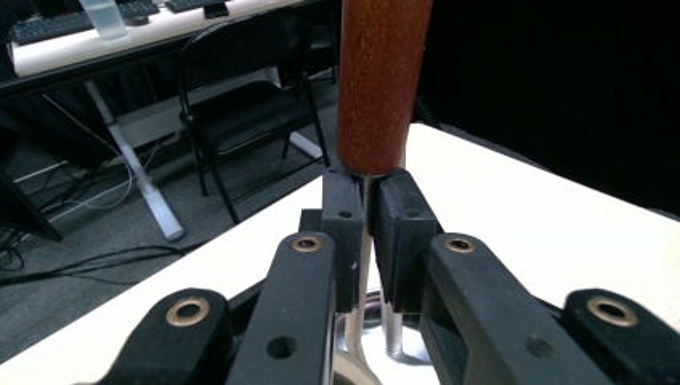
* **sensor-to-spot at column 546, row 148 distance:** 43.6 inches
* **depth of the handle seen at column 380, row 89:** 3.3 inches
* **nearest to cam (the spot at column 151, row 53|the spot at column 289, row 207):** The spot at column 289, row 207
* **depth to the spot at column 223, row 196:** 45.1 inches
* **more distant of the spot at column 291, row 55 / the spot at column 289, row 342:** The spot at column 291, row 55
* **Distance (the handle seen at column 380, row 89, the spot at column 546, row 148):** 47.9 inches
